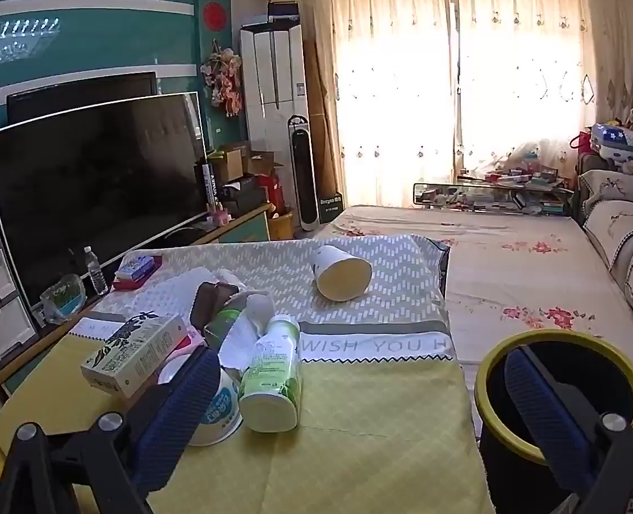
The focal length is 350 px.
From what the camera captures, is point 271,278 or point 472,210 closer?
point 271,278

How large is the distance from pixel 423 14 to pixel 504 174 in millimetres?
1521

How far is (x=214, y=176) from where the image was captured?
7.504ft

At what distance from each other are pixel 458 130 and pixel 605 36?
1637mm

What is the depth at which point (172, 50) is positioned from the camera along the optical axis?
2.044 m

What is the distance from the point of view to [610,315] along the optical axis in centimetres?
101.5

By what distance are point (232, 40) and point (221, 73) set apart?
1.504ft

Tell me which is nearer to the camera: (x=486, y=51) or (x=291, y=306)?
(x=291, y=306)

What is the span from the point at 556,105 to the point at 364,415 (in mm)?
2918

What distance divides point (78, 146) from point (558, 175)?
329.7cm

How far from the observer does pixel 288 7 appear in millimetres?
2300

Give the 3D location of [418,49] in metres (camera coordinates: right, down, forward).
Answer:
(0.796, -1.742, 2.408)

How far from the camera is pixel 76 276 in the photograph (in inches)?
54.00

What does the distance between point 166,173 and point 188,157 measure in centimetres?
22.5

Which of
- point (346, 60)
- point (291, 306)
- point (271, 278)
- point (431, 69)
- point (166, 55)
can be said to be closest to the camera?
point (291, 306)

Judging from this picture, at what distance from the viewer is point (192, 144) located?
2165mm

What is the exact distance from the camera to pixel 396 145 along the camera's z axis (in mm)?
2848

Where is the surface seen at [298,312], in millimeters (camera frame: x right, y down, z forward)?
(-26, 78, 482)

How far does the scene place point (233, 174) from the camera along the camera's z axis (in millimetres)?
2322

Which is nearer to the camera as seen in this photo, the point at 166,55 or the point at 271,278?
the point at 271,278

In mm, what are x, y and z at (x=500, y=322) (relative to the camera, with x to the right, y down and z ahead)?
(692, 255, 1165)

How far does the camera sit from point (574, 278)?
132.6 cm

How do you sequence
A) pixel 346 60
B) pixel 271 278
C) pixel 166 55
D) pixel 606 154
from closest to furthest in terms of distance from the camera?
pixel 271 278 → pixel 606 154 → pixel 166 55 → pixel 346 60
